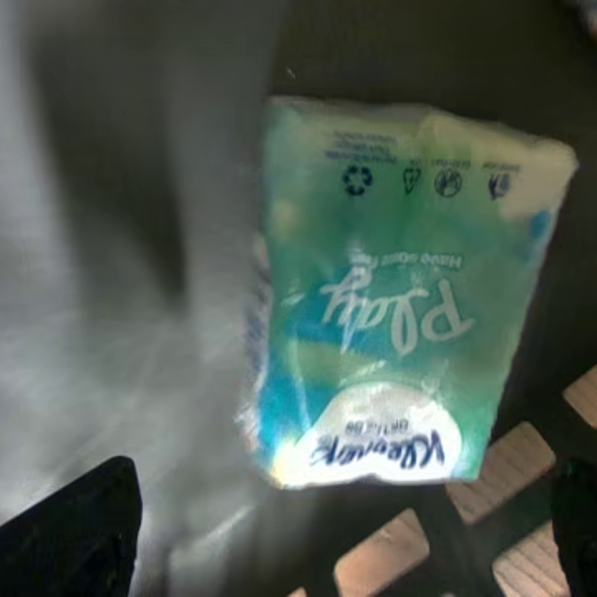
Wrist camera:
[INFO] the pale green packet at x=413, y=191 height off gripper centerline, wrist view: Up: 5.0 cm.
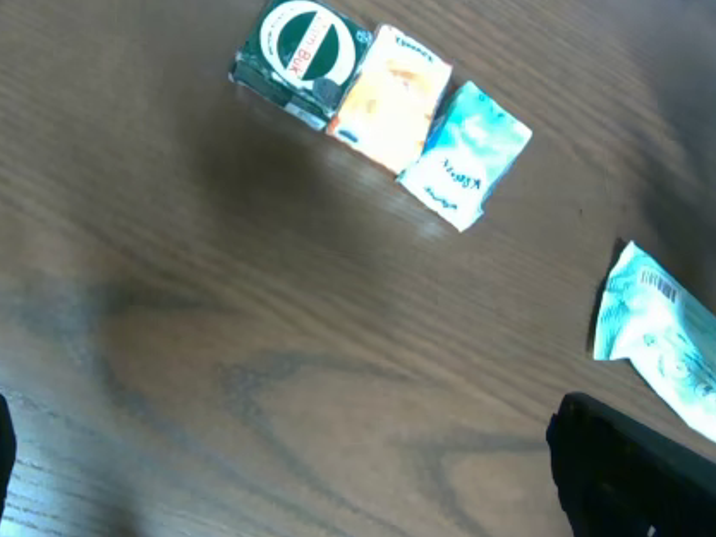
[INFO] the green packet at x=301, y=52 height off gripper centerline, wrist view: Up: 2.6 cm.
